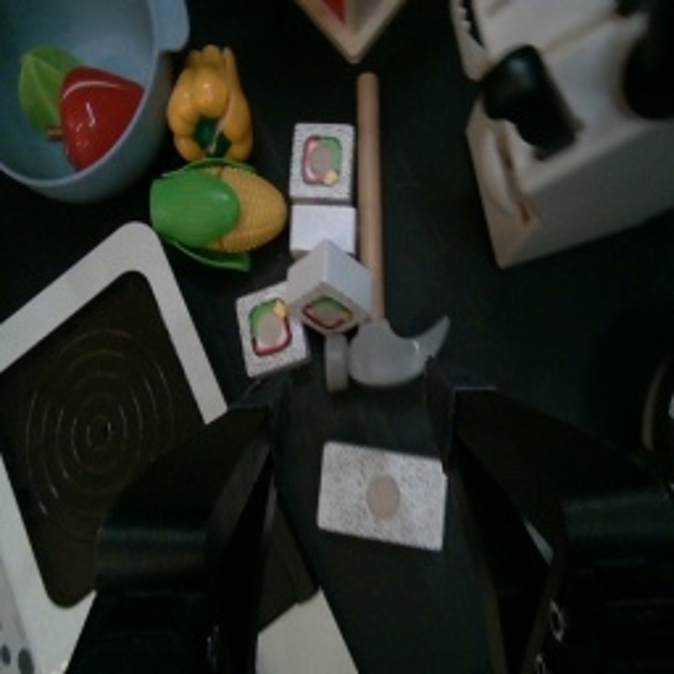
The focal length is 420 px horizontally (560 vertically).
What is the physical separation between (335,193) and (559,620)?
0.213m

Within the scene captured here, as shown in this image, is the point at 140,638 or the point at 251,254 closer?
the point at 140,638

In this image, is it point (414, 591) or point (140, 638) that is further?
point (414, 591)

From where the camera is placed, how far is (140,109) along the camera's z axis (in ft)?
0.785

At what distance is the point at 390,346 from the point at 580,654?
0.172 m

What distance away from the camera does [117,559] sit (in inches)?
2.74

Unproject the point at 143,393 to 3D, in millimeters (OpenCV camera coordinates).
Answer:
(-116, 26, 245)

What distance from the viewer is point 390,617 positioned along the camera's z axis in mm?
242

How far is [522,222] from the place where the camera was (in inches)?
8.41

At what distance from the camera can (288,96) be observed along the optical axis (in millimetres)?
291

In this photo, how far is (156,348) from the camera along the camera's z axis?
0.811 ft

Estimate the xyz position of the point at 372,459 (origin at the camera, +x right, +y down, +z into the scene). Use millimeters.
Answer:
(19, 53, 236)

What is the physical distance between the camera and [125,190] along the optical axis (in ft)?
0.896

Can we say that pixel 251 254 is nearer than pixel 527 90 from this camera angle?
No

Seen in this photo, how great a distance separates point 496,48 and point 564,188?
5.2 cm

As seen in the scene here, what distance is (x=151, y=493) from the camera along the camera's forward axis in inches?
3.04

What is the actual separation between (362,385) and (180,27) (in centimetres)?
19.7
